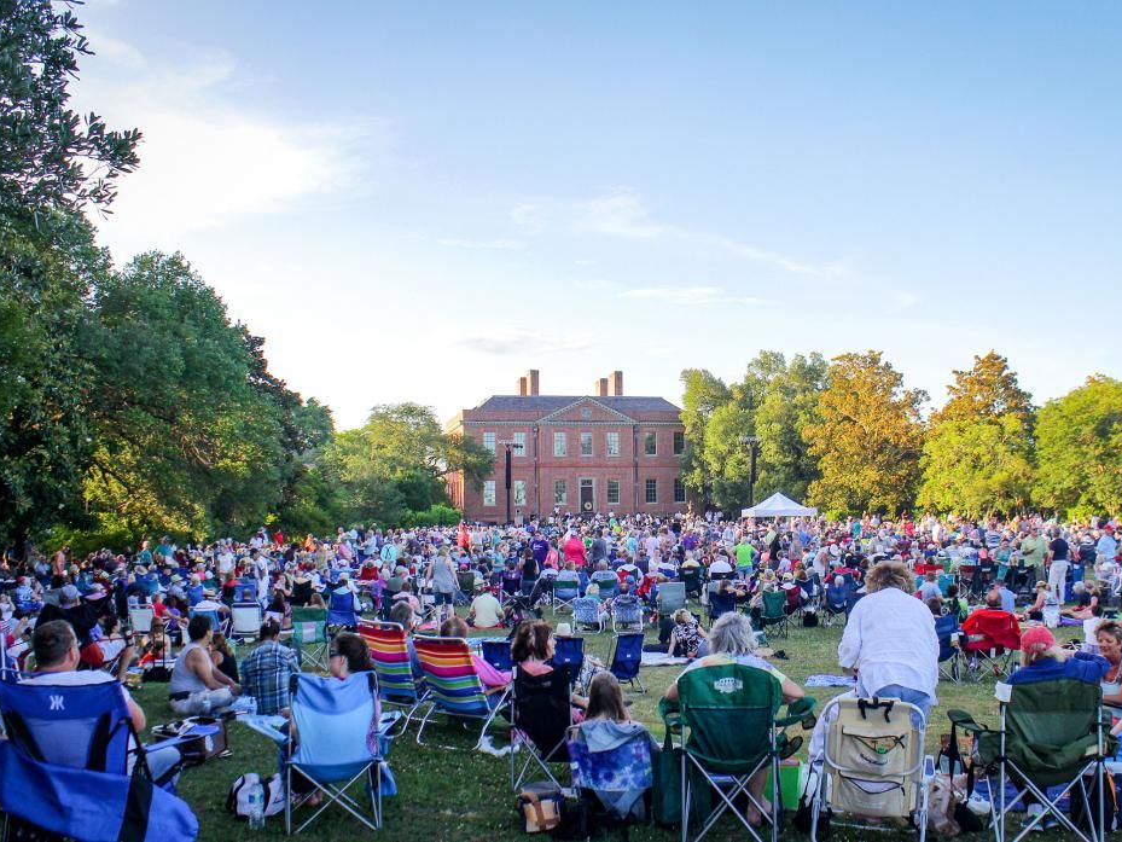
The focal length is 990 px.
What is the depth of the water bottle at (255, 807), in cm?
534.8
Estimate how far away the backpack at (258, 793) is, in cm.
544.5
